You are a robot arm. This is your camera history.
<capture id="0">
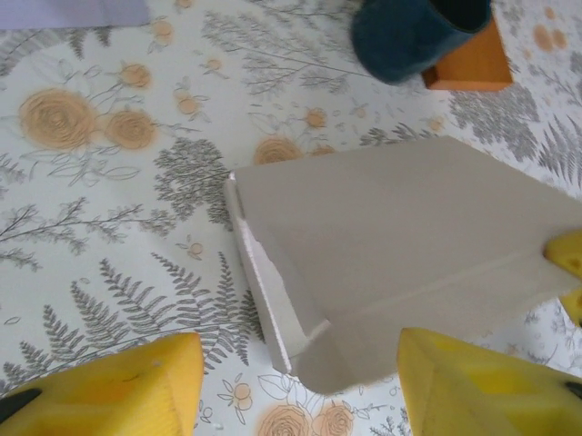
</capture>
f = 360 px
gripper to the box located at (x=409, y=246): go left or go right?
right
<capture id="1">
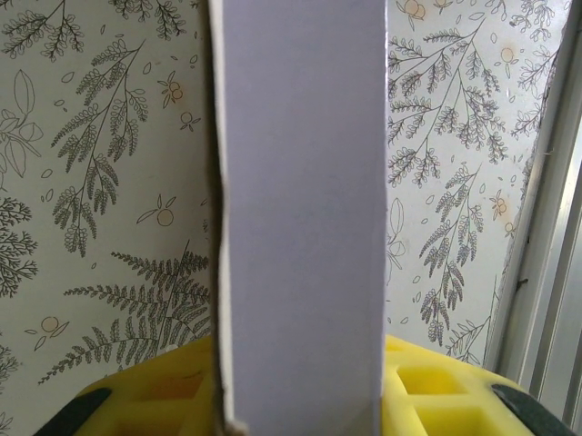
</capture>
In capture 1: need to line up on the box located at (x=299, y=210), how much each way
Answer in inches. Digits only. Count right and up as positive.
[0.0, 1.9]
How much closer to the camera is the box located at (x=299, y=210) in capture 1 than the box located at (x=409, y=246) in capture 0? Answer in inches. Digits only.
4.9
